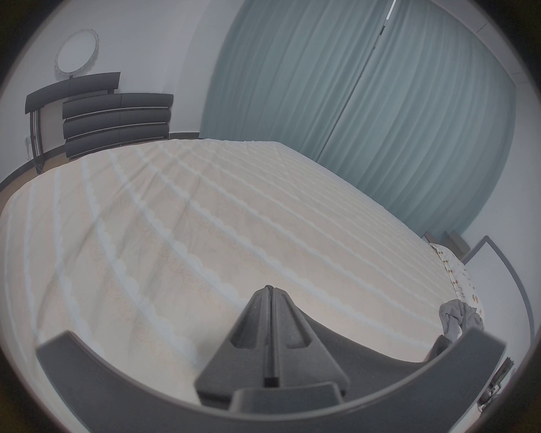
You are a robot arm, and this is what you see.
Checking: how far is the spot at (180, 303) from my camera right now? (Unit: centimeters)
12.4
What is the distance between the spot at (314, 103) and the spot at (180, 303), measured point to point? (Unit: centimeters)
147.0
What is the distance between the camera and the spot at (388, 298)? (Unit: centimeters)
23.0
What distance separates the spot at (315, 315) from the camera? (Unit: centimeters)
16.6
